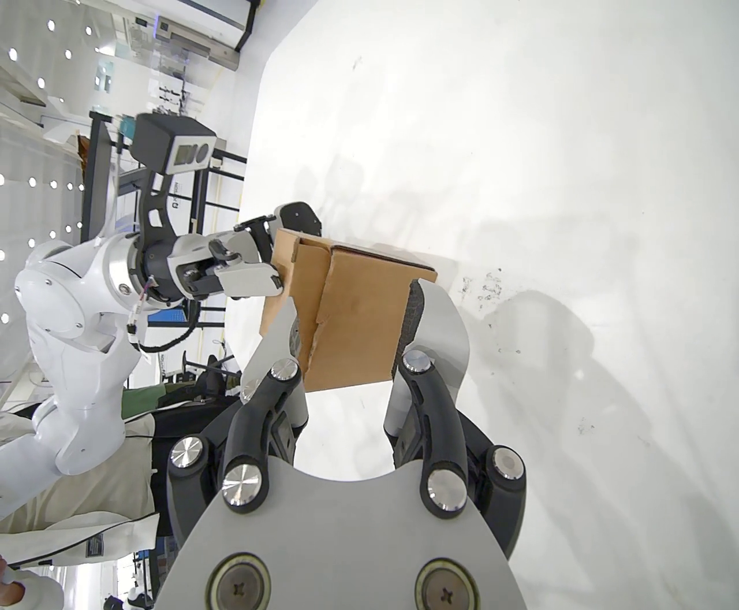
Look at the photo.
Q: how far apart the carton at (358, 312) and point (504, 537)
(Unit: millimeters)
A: Somewhere around 127 mm.
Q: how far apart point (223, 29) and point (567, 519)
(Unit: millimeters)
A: Somewhere around 4809 mm.
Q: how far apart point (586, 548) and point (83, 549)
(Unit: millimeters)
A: Somewhere around 1024 mm.
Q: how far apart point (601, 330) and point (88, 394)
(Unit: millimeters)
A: Somewhere around 476 mm.
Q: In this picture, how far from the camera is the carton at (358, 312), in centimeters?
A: 17.2 cm from the camera.
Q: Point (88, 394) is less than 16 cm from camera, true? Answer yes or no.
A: no
